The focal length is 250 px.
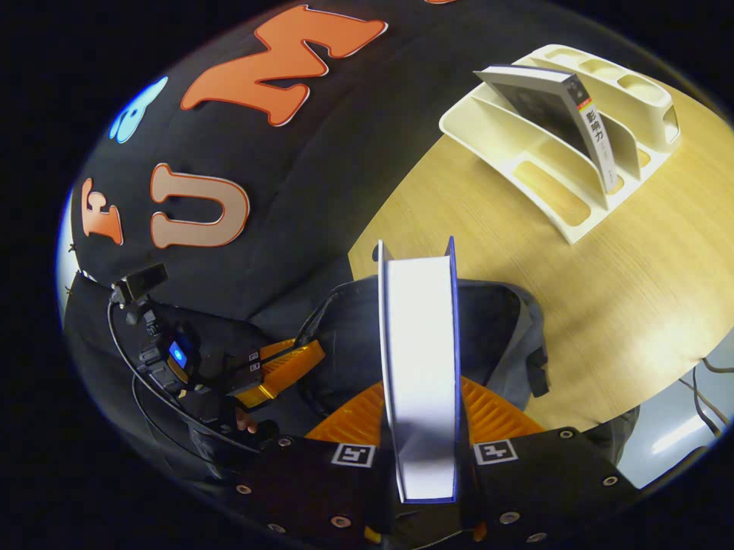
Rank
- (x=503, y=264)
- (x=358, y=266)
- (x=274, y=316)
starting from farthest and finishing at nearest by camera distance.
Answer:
(x=274, y=316) > (x=358, y=266) > (x=503, y=264)

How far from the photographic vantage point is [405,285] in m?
0.115

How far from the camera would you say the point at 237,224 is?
2.012ft

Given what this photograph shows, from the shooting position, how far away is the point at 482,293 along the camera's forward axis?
1.214 ft

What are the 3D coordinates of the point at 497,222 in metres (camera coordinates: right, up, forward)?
(0.235, 0.112, 0.396)

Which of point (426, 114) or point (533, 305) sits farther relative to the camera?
point (426, 114)

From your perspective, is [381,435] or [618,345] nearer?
[381,435]

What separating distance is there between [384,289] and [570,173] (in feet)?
1.209

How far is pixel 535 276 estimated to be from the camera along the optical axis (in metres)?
0.317

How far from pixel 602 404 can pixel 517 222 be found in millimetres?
371

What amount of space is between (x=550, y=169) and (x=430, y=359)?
41.7 cm

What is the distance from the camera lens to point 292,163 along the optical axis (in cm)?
51.9

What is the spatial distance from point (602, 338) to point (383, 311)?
32.3 centimetres

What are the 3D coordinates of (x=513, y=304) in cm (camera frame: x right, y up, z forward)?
(22.0, -5.1, 32.2)

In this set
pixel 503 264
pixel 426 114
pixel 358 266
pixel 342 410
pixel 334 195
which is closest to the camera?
pixel 342 410

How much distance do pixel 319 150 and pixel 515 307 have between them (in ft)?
1.826

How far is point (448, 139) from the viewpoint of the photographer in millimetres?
544

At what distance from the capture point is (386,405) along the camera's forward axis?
103mm

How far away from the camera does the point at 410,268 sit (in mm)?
116

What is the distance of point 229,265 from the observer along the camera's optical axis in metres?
0.732

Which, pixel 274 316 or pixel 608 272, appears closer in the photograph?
pixel 608 272

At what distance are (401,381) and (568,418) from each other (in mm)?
350

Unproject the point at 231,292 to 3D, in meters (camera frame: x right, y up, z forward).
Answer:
(-0.527, -0.069, 0.841)
